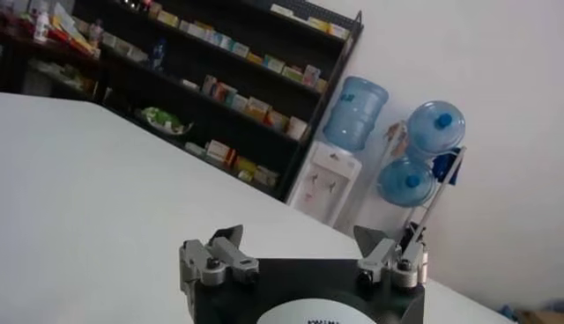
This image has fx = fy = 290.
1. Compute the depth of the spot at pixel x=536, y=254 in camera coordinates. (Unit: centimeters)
Approximately 177.6 cm.
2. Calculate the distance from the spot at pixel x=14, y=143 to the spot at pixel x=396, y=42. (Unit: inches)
Just about 74.0 in.
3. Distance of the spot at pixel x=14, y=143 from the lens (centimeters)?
Roughly 45.0 cm from the viewpoint.
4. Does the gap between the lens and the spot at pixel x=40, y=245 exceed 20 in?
no
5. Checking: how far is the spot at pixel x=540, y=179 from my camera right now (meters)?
It's roughly 1.712 m from the lens.
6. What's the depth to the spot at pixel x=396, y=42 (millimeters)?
Maybe 1782 mm.
